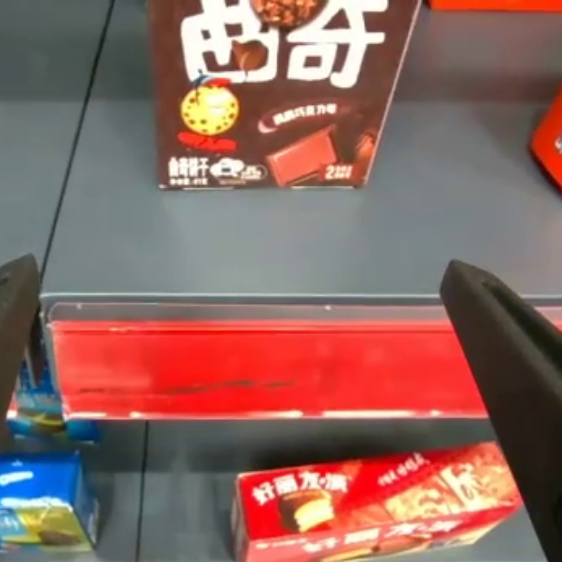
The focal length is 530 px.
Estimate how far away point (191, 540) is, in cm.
53.1
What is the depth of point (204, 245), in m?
0.213
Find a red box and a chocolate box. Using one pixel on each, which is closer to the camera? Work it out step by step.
Red box: at (323, 515), depth ≈ 44.2 cm
Chocolate box: at (276, 67), depth ≈ 19.0 cm
Depths: 19.0 < 44.2
Closer: chocolate box
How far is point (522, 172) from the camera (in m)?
0.241
